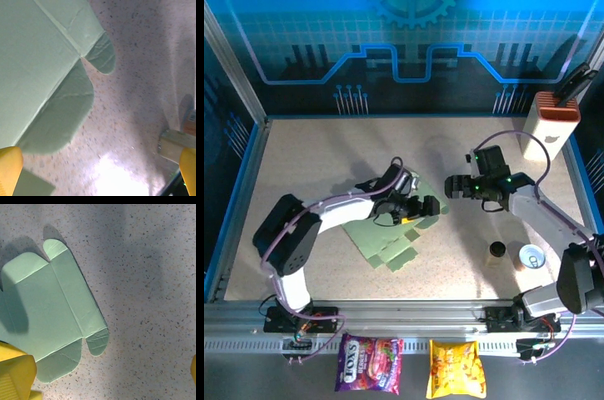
Of pixel column 168, row 315 and the sheet at pixel column 49, row 310, the one farther from the camera is the sheet at pixel column 49, row 310.
Measured point to point, pixel column 132, row 325 and the sheet at pixel column 49, row 310 are 135 millimeters apart.
Of pixel column 150, row 245 and pixel column 14, row 314, the one with the larger depth is pixel column 14, row 314.
Between pixel column 94, row 354 and pixel column 7, row 299, the one lying at greater depth is pixel column 7, row 299.
Pixel column 117, row 240 sits 249 millimeters from the camera.
